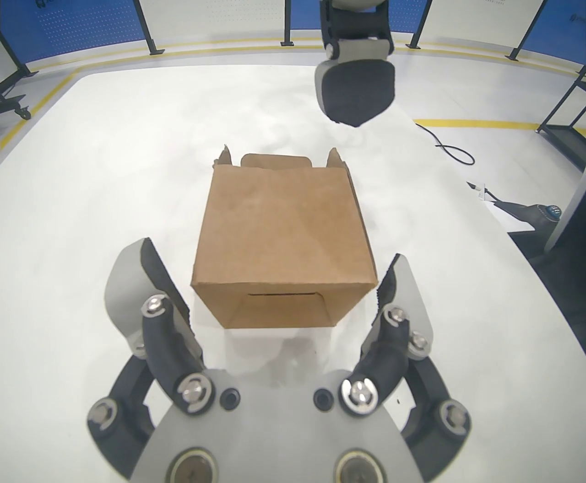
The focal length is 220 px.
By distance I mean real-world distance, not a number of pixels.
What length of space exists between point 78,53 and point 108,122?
3239 mm

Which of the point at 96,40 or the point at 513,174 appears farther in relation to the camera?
the point at 96,40

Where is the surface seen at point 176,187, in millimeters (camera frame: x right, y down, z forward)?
(-112, -63, 236)

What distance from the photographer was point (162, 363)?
0.209ft

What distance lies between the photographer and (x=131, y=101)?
341 millimetres

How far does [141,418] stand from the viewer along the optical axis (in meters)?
0.065

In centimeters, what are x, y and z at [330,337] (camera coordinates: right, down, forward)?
(3.6, 6.6, 15.6)

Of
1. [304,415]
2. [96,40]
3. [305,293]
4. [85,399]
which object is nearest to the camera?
[304,415]

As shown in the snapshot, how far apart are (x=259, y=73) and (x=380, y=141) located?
28.5 centimetres

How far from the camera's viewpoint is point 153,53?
218.6cm

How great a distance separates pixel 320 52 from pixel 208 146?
275.1 cm

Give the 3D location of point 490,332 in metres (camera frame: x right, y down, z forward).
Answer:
(0.164, 0.067, 0.159)

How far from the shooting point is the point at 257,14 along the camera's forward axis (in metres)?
2.083

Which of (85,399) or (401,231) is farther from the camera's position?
(401,231)

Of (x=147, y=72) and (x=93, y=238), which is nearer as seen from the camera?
(x=93, y=238)

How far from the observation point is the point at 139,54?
2.211m

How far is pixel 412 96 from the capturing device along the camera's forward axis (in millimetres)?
1673

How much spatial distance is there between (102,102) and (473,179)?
1588 millimetres

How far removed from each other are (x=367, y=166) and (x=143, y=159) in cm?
27.6

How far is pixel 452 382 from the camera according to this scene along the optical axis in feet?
0.458

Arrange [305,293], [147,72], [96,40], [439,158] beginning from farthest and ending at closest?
[96,40]
[147,72]
[439,158]
[305,293]

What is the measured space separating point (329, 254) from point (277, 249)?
0.023 meters

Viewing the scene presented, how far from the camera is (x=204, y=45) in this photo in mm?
2285
